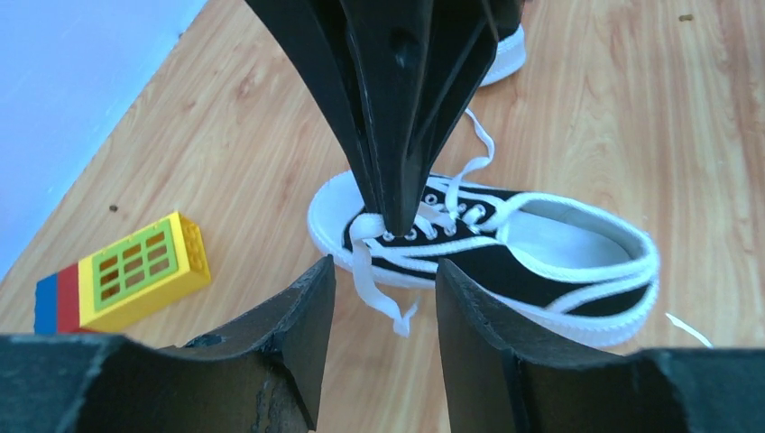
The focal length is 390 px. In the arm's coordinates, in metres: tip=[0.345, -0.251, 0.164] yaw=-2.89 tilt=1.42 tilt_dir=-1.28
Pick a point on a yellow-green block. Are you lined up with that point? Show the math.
Yellow-green block: at (144, 271)
Where the gripper would land if lowered straight down: (436, 349)
Gap right in the picture ≈ -0.231 m
Gap up in the picture ≈ 0.062 m
Picture right, in the arm's axes = (cos(yaw), sin(yaw)) = (cos(-2.89), sin(-2.89)) = (-0.969, -0.249)
Picture up, in the arm's axes = (-sin(yaw), cos(yaw)) = (0.249, -0.969)
Move = gap right × picture right + gap up × picture up = -0.231 × (-0.969, -0.249) + 0.062 × (0.249, -0.969) = (0.239, -0.003) m
Target = tip + move = (0.345, -0.251) + (0.239, -0.003) = (0.584, -0.254) m
Distance to move = √(0.239² + (-0.003)²) = 0.239 m
Lined up (within 0.02 m)? 0.239 ≥ 0.02, so no
